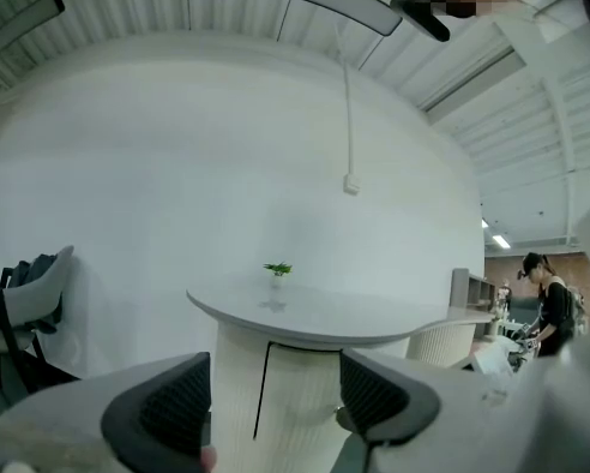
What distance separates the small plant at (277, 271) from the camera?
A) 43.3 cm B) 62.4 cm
B) 62.4 cm
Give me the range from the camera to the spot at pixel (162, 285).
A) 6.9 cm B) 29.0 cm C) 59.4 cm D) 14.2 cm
C) 59.4 cm
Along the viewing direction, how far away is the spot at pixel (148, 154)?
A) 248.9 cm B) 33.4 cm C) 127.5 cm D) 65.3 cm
D) 65.3 cm
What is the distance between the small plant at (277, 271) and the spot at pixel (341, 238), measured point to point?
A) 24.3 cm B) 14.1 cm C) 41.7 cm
C) 41.7 cm
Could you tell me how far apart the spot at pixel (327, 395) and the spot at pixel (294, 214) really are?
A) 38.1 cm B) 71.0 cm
B) 71.0 cm
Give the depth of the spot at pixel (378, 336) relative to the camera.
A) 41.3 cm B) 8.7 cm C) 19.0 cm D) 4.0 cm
C) 19.0 cm
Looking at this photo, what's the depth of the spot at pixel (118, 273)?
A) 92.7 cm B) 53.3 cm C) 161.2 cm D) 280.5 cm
B) 53.3 cm
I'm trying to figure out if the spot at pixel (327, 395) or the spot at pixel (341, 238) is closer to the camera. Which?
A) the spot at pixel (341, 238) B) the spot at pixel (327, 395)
B) the spot at pixel (327, 395)
